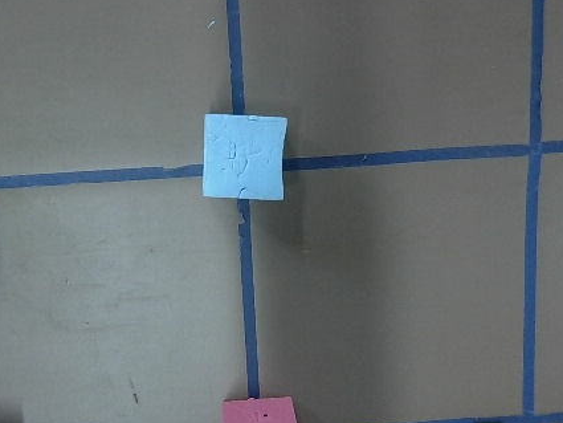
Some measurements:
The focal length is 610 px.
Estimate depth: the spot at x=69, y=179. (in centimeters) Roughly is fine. 49cm
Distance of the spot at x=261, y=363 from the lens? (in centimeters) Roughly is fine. 52cm
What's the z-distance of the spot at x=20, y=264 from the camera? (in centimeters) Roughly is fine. 49cm
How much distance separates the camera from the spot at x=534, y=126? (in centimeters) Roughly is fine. 52cm
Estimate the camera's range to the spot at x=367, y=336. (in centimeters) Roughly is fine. 53cm
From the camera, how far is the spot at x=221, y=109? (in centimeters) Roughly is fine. 49cm
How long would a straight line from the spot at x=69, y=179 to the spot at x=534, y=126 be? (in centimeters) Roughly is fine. 38cm
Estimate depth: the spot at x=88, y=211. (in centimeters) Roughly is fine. 49cm
